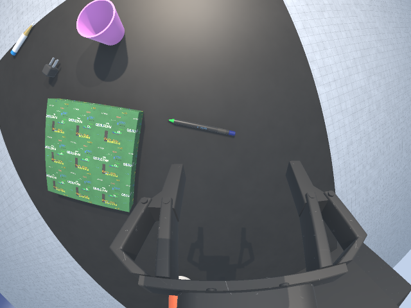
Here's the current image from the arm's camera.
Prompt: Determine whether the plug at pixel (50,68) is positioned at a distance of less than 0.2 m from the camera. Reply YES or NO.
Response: NO

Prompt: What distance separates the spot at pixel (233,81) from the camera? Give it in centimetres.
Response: 38.5 cm

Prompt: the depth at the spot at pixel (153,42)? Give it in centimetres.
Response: 34.8 cm

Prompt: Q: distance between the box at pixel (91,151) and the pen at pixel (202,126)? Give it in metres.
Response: 0.234 m

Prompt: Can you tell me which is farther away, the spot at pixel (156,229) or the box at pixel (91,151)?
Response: the spot at pixel (156,229)

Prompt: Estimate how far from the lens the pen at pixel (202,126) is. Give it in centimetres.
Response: 39.4 cm

